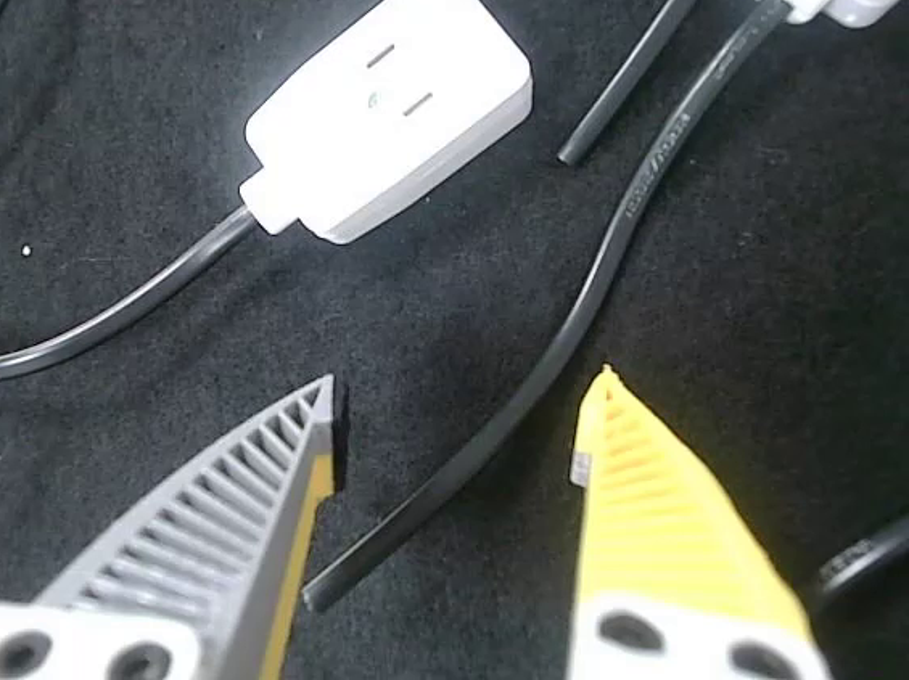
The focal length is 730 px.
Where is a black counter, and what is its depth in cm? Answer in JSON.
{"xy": [121, 37], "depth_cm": 17.2}
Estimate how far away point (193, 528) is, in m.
0.09
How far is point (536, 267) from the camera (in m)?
0.14
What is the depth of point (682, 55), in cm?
13.8
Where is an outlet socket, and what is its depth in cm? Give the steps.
Location: (386, 103)
Edges: (257, 218), (498, 23)
Span in the image = sqrt((498 - 257)^2 + (218 - 23)^2) = 310 px
Real span: about 5.6 cm
Distance = focal length * real span / span in the image = 730 * 5.6 / 310 = 13.2 cm
